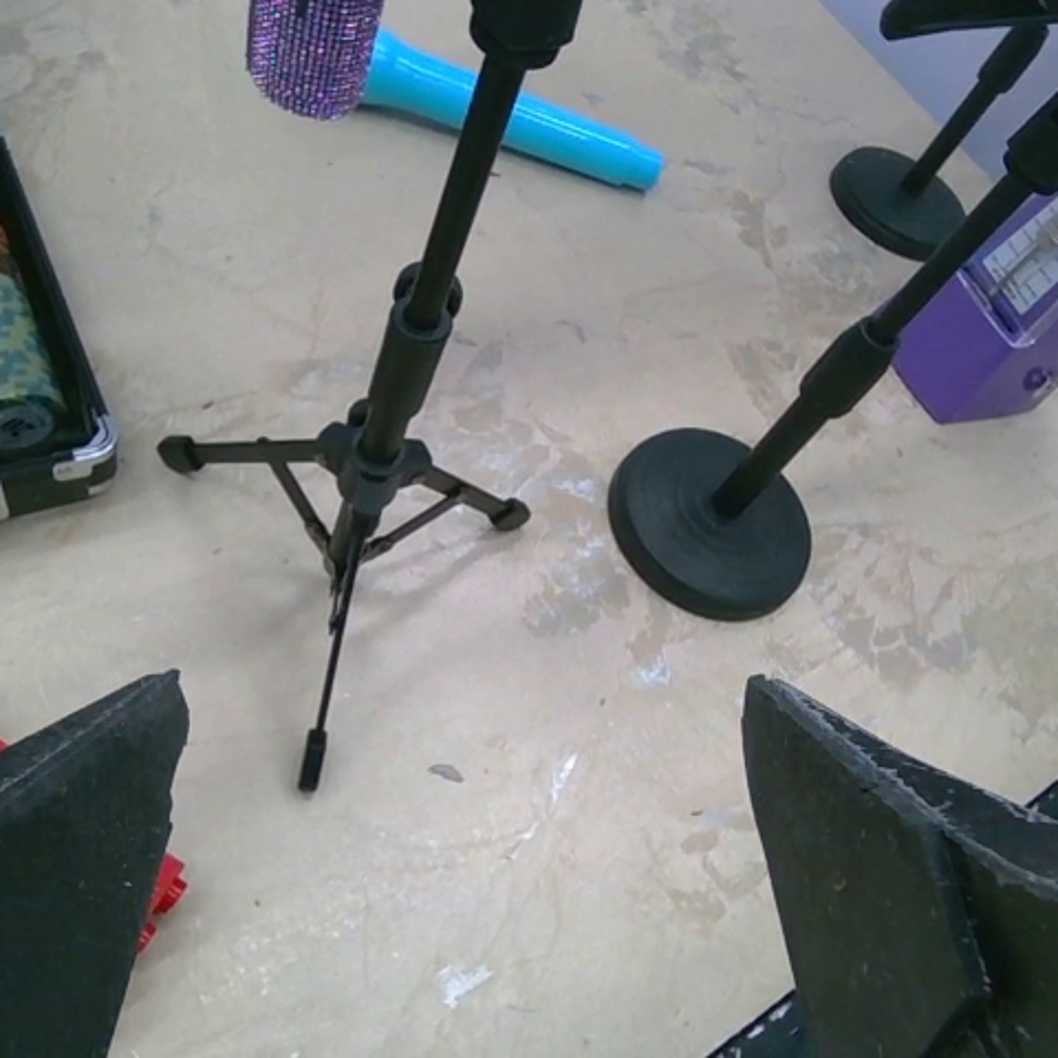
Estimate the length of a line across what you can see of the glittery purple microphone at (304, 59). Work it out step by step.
True size ≈ 3.8 cm
Edge pixels: (247, 59), (371, 59)
Apparent size = 371 - 247 = 124 px
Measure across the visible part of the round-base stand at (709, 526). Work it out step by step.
True size ≈ 10.8 cm
Edge pixels: (628, 454), (790, 598)
Apparent size = sqrt((790 - 628)^2 + (598 - 454)^2) = 217 px
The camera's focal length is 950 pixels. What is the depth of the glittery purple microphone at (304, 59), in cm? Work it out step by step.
Distance = focal length * true size / apparent size = 950 * 3.8 / 124 = 29.1 cm
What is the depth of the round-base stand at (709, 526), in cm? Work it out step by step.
Distance = focal length * true size / apparent size = 950 * 10.8 / 217 = 47.3 cm
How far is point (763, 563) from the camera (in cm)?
47.5
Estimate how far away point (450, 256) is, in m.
0.26
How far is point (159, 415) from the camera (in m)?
0.43
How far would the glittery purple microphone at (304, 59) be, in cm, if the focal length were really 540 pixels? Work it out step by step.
Distance = focal length * true size / apparent size = 540 * 3.8 / 124 = 16.5 cm
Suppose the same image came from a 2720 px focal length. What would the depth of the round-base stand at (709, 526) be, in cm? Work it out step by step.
Distance = focal length * true size / apparent size = 2720 * 10.8 / 217 = 135.4 cm
